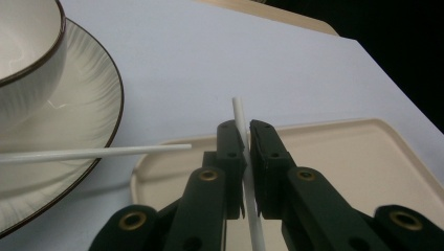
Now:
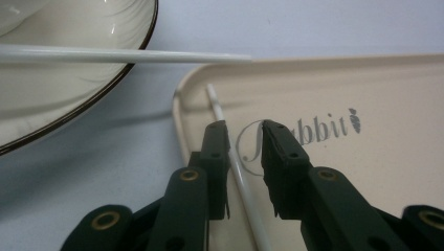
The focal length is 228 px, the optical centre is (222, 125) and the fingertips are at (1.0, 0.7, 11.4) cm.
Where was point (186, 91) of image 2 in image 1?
[143, 167]
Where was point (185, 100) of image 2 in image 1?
[142, 174]
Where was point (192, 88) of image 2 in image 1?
[148, 163]
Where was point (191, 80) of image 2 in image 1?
[147, 158]
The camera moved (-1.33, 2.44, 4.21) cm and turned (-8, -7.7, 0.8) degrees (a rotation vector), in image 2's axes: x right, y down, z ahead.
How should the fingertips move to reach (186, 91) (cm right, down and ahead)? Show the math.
Same point in image 1: (143, 167)
Lens distortion: small
Without the rotation = (143, 167) rotated by (8, 7.7, -0.8) degrees = (177, 135)
Disparity in y = 135 - 91 = 44 px
Pixels from centre = 135 - 125 = 10 px
Depth = (focal length · move down - pixels from centre · move ahead) / disparity = (228 · 2.44 - 10 · 4.21) / 44 = (556.32 - 42.1) / 44 = 514.22 / 44 = 11.7 cm
Right of the camera = (x - centre x) · depth / focal length = (186 - 222) · 11.7 / 228 = -1.8 cm
Down from the camera = (y - centre y) · depth / focal length = (91 - 125) · 11.7 / 228 = -1.7 cm
Offset = (right, down, depth) - fingertips = (-1.8, -1.7, 11.7) - (1.0, 0.7, 11.4) = (-2.8, -2.4, 0.3) cm
Between the fingers? no
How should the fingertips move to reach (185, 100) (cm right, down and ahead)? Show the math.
Same point in image 1: (142, 174)
Lens distortion: small
Without the rotation = (142, 174) rotated by (8, 7.7, -0.8) degrees = (177, 141)
Disparity in y = 141 - 100 = 41 px
Pixels from centre = 141 - 125 = 16 px
Depth = (focal length · move down - pixels from centre · move ahead) / disparity = (228 · 2.44 - 16 · 4.21) / 41 = (556.32 - 67.36) / 41 = 488.96 / 41 = 11.9 cm
Right of the camera = (x - centre x) · depth / focal length = (185 - 222) · 11.9 / 228 = -1.9 cm
Down from the camera = (y - centre y) · depth / focal length = (100 - 125) · 11.9 / 228 = -1.3 cm
Offset = (right, down, depth) - fingertips = (-1.9, -1.3, 11.9) - (1.0, 0.7, 11.4) = (-2.9, -2.0, 0.5) cm
Between the fingers? maybe
